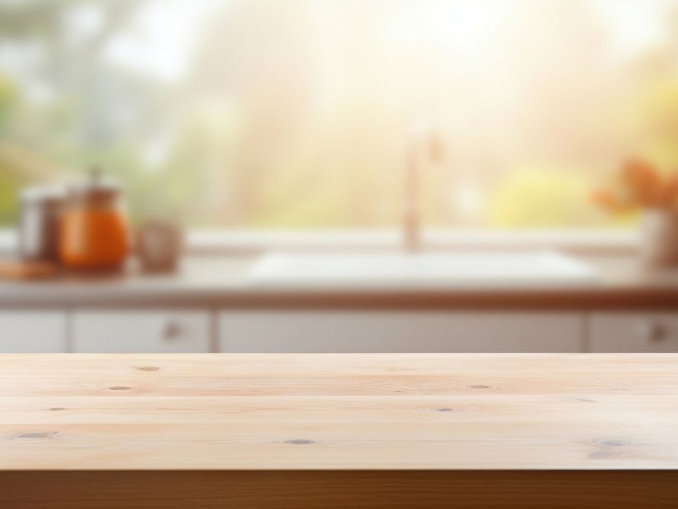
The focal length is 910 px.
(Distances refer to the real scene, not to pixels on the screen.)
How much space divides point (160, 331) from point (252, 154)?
3.29 ft

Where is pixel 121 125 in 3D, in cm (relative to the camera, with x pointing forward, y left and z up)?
(294, 70, 42)

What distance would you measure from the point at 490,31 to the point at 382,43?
13.6 inches

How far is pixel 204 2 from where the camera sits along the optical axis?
115 inches

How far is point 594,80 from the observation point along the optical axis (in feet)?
9.47

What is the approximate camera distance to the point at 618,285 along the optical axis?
2059mm

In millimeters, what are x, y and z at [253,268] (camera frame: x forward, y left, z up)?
(2465, 231, -39)

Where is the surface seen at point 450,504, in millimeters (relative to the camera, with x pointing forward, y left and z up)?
(652, -80, -178)

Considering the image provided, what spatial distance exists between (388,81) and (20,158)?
1221 millimetres

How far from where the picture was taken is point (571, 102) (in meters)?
2.89

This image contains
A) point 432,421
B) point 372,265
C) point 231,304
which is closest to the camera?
point 432,421

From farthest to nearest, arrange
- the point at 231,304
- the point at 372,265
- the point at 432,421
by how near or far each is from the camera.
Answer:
1. the point at 372,265
2. the point at 231,304
3. the point at 432,421

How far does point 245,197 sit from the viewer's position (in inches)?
117

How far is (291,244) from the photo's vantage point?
287 cm

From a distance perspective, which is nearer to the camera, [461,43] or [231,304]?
[231,304]

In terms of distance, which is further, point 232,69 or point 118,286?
point 232,69

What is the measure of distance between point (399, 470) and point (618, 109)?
2.47 m

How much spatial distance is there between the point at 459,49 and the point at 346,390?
7.31ft

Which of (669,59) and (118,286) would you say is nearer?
(118,286)

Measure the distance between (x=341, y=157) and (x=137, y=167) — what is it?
67cm

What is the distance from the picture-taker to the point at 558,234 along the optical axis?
289 centimetres

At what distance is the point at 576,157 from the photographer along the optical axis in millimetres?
2904

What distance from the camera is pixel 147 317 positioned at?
2091mm
